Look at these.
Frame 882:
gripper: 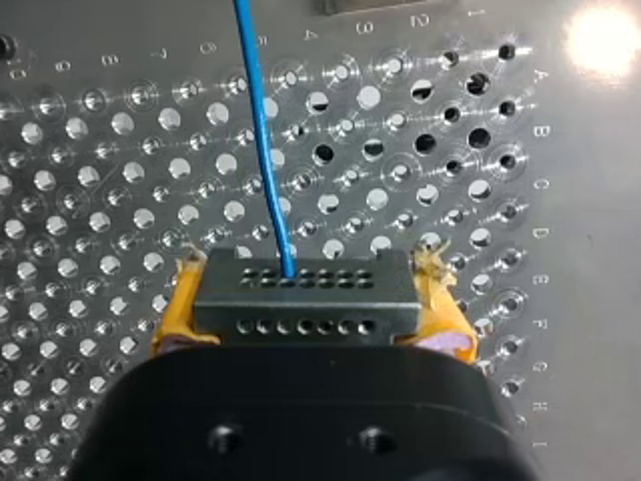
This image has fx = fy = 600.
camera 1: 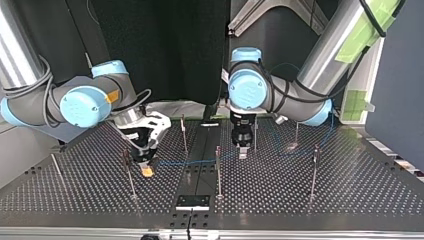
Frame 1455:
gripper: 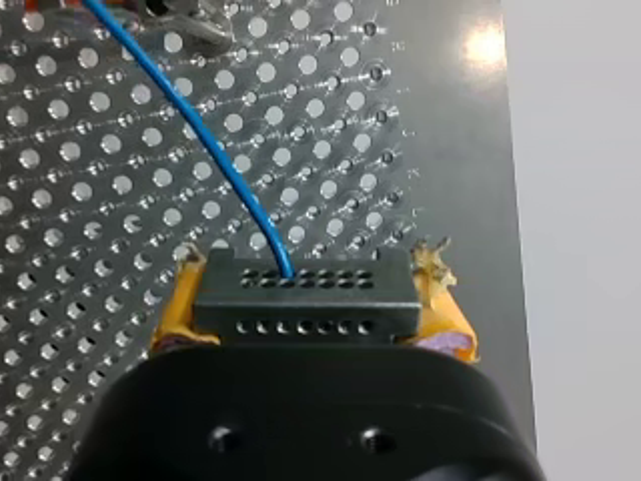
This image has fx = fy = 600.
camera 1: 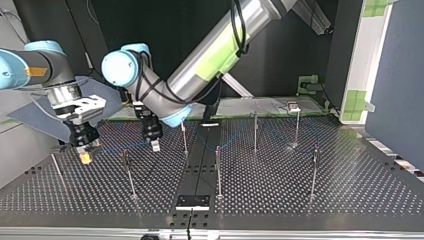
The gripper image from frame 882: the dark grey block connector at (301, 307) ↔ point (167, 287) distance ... 17.4 cm
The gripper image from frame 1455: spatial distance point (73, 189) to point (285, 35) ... 13.3 cm
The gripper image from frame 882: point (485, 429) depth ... 7.5 cm
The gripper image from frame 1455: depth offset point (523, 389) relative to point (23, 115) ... 7.3 cm
